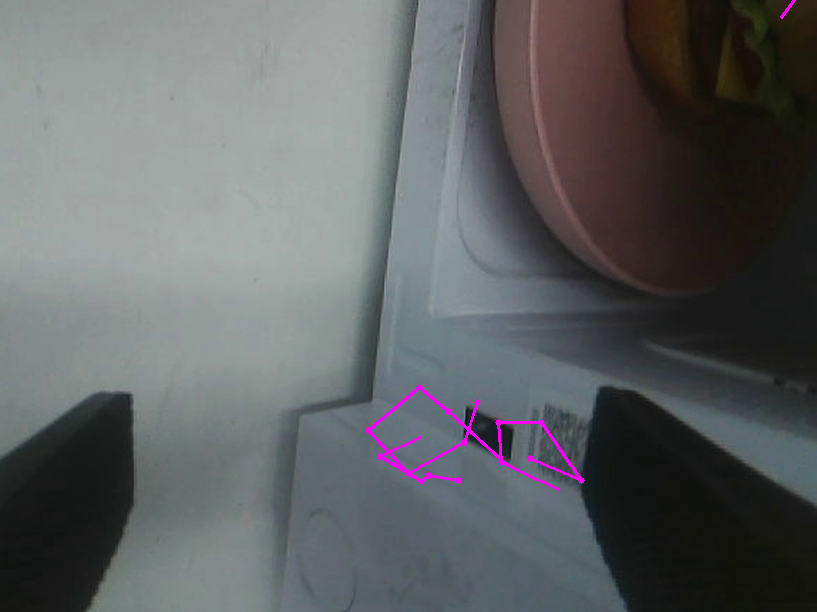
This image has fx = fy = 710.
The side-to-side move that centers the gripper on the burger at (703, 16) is 0.131 metres to the right.
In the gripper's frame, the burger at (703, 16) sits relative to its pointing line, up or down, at 0.061 metres up.
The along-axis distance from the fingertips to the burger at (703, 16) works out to 0.176 metres.
